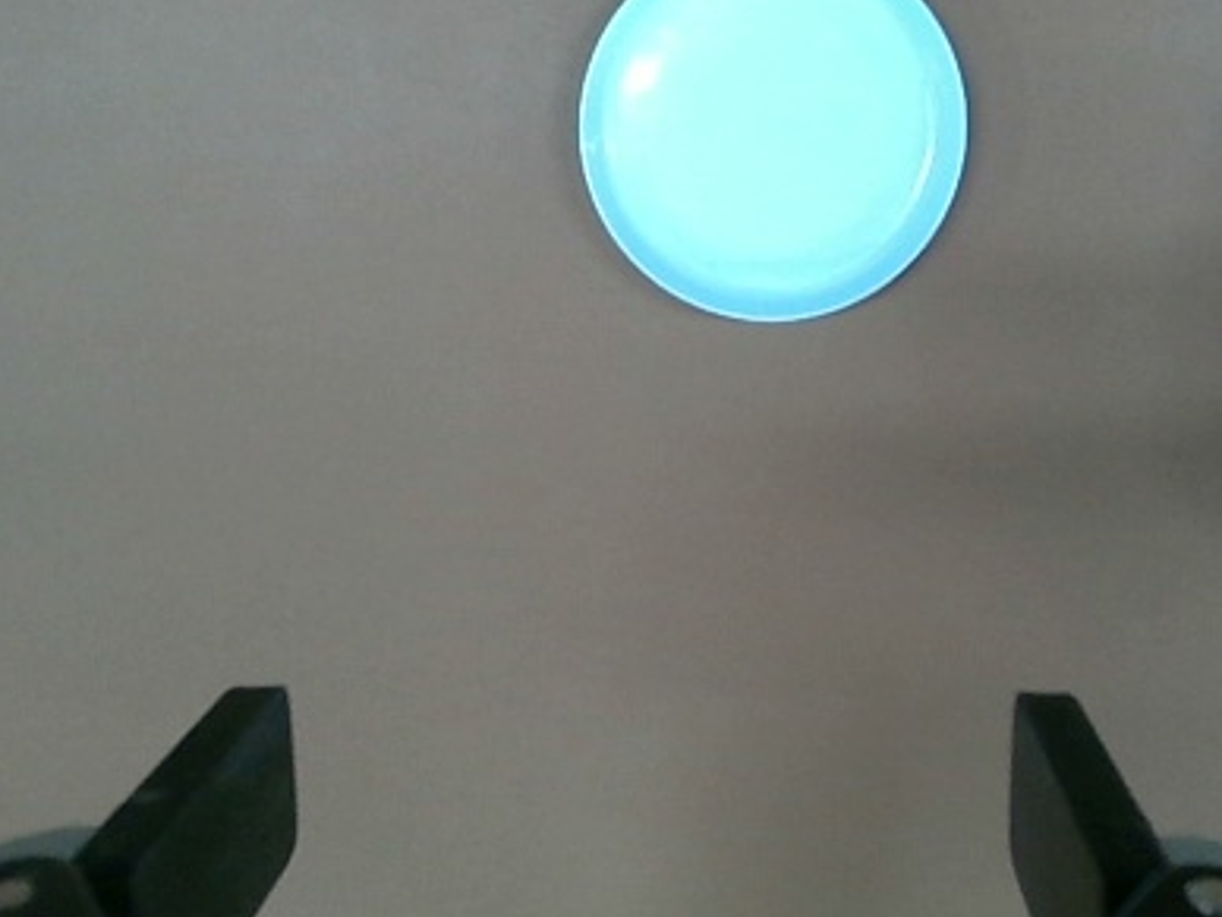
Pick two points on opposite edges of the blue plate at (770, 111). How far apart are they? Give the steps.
Real size ~ 18.6 cm
Opposite edges: (581, 126), (965, 126)
Apparent size = 965 - 581 = 384 px
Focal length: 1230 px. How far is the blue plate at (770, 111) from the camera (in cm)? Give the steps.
Depth = focal length * real size / apparent size = 1230 * 18.6 / 384 = 59.6 cm
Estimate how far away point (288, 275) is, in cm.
61.4
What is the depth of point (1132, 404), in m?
0.622
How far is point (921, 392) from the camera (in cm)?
62.2
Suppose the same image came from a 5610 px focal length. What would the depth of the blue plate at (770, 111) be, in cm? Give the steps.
Depth = focal length * real size / apparent size = 5610 * 18.6 / 384 = 271.7 cm
